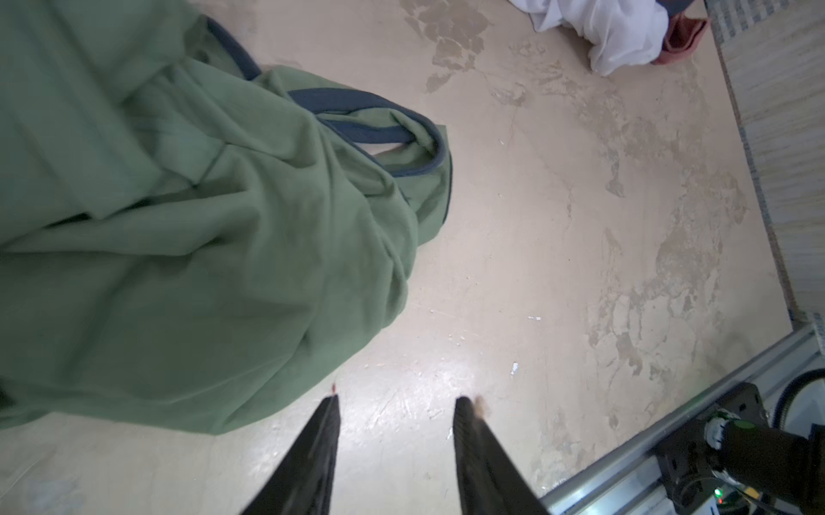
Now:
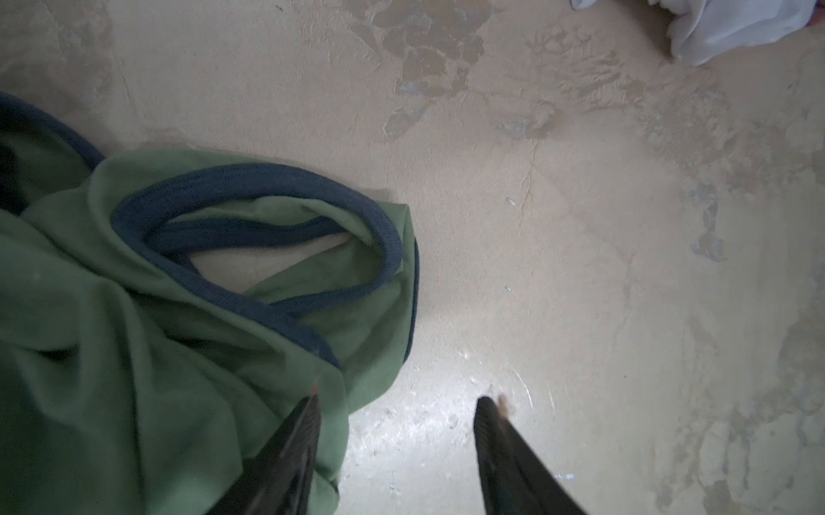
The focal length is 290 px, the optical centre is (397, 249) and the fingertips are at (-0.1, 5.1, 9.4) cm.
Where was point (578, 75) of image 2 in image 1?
[538, 71]
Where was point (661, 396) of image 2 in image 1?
[591, 275]
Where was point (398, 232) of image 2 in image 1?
[443, 140]
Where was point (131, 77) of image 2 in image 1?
[268, 25]
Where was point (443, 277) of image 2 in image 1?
[462, 182]
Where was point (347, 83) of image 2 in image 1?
[403, 52]
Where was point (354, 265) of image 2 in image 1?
[411, 162]
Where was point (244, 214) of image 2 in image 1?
[349, 118]
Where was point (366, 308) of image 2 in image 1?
[418, 190]
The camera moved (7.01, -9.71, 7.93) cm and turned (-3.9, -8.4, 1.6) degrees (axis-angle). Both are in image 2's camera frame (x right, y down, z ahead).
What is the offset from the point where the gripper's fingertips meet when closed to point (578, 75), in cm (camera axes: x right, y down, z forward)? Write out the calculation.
Match in image 1: (538, 71)
Lens distortion: small, but non-square pixels can throw off triangulation
Depth ≈ 20.8 cm
Right of the camera ≈ 13.1 cm
Down from the camera ≈ -11.7 cm
From the fingertips = (right, down, depth) - fingertips = (13.1, -11.7, 20.8) - (-0.1, 5.1, 9.4) = (13.2, -16.8, 11.4) cm
Between the fingers? no
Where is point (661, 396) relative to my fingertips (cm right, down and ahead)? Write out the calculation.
Match in image 1: (591, 275)
Lens distortion: small
Corrected for the turn = (591, 275) rotated by (3.9, 8.4, -1.6) degrees = (659, 250)
Shift in y = 250 - 396 = -146 px
Pixels from centre = 250 - 249 = 1 px
Depth = (focal length × move down - pixels from centre × move ahead) / shift = (290 × (-9.71) - 1 × 7.93) / (-146) = (-2815.9 - 7.93) / (-146) = -2823.83 / (-146) = 19.3 cm
Right of the camera ≈ 17.7 cm
Down from the camera ≈ 9.3 cm
From the fingertips = (right, down, depth) - fingertips = (17.7, 9.3, 19.3) - (-0.1, 5.1, 9.4) = (17.8, 4.2, 9.9) cm
Between the fingers? no
